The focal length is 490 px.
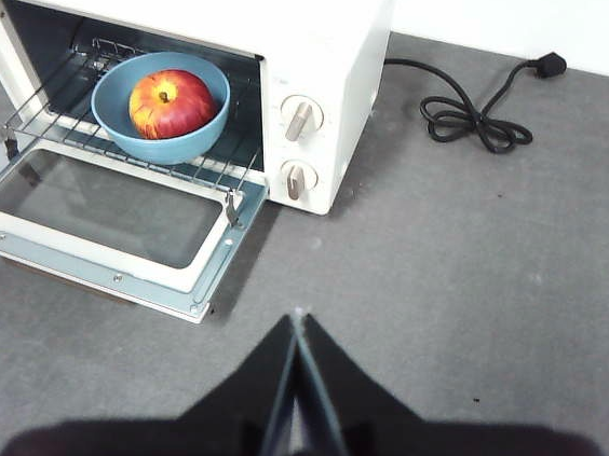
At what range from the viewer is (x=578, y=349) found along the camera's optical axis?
45.7 cm

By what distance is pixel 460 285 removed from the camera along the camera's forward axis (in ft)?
1.61

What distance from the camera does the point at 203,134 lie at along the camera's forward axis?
1.362 ft

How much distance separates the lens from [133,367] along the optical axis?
1.397ft

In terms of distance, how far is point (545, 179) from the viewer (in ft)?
1.92

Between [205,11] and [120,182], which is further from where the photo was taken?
[120,182]

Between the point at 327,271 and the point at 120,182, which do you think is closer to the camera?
the point at 327,271

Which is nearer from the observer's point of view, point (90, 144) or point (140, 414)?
point (140, 414)

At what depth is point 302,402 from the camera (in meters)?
0.11

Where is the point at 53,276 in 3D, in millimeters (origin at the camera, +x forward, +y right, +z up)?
(474, -245, -47)

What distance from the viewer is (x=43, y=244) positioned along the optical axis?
447mm

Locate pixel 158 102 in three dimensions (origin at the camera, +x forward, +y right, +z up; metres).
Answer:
(0.417, -0.125, 0.107)

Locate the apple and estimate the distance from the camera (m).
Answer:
(173, 104), 0.417 m

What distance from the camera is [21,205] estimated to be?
0.52 meters

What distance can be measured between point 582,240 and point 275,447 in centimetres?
54.0

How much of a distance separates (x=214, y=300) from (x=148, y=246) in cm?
9.5

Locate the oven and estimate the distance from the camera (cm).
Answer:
[312, 30], 38.2 cm

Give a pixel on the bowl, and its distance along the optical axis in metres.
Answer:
(110, 109), 0.448 metres

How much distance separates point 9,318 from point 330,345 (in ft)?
1.44

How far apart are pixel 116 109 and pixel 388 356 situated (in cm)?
34.0
